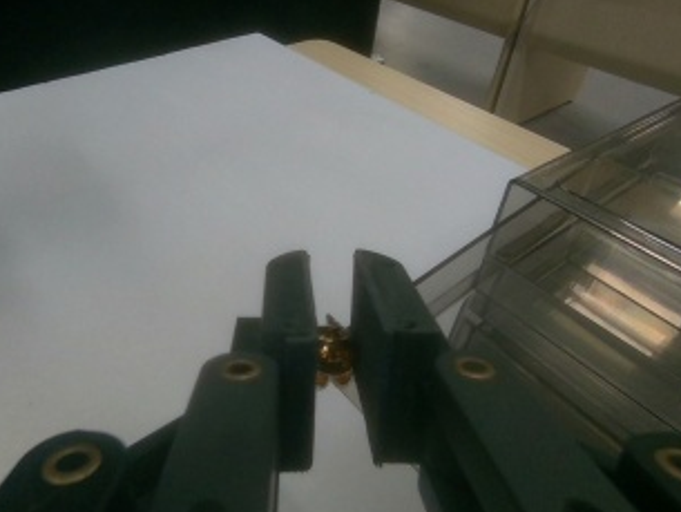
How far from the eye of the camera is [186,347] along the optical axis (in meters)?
0.234

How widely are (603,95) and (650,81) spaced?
0.613 metres

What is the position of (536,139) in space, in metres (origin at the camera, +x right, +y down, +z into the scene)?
(0.173, -0.104, 0.454)

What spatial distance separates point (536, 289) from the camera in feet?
0.631

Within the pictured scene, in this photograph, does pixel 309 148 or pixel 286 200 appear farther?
pixel 309 148

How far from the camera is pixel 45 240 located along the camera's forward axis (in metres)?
0.280

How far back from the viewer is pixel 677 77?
4.314 feet

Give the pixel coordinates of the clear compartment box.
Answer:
[641,282]

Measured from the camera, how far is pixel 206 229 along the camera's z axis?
0.984ft

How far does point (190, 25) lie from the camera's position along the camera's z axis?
909 mm

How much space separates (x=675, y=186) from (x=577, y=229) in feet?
0.127

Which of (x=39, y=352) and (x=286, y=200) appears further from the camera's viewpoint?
(x=286, y=200)

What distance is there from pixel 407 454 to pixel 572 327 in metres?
0.128

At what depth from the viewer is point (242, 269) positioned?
0.277 meters

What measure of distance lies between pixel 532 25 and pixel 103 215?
5.087 feet

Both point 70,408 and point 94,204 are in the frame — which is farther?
point 94,204

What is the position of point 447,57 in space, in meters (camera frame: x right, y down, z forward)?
(0.458, -0.865, 2.176)

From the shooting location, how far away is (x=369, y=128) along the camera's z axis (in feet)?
1.343
